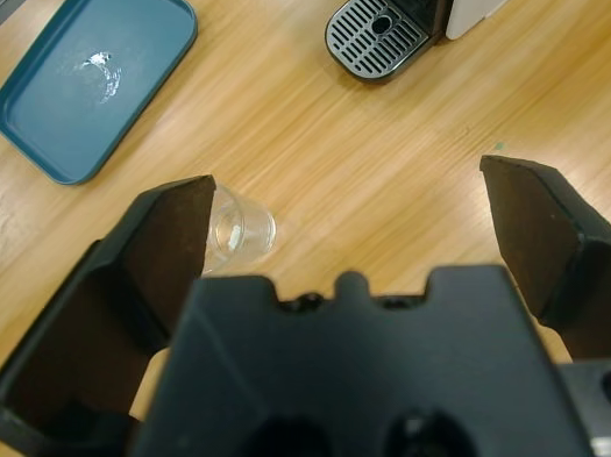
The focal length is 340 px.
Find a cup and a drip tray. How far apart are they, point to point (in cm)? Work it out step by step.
Cup: pixel (242, 229), depth ≈ 29.5 cm
Drip tray: pixel (374, 38), depth ≈ 32.4 cm
Offset in the image plane ≈ 21.1 cm
Depth offset = 32.4 - 29.5 = 2.9 cm
Distance = √(offset in the image plane² + depth offset²) = √(21.1² + 2.9²) = 21.3 cm
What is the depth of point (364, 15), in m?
0.328
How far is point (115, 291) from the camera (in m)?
0.076
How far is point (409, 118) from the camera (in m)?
0.334
